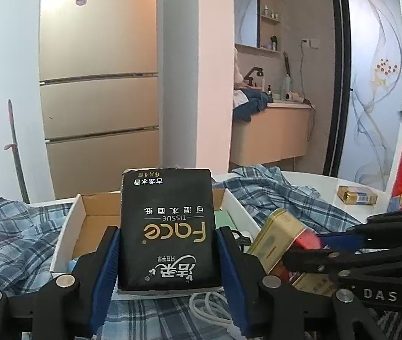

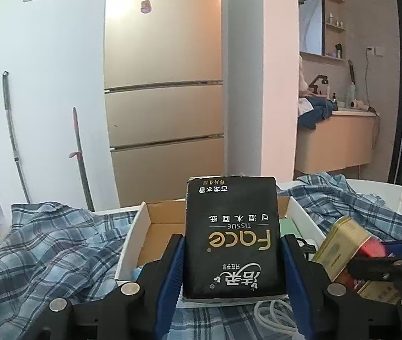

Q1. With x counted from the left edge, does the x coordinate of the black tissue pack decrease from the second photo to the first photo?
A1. Yes

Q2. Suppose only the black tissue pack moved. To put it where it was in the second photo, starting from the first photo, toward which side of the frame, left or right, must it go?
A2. Right

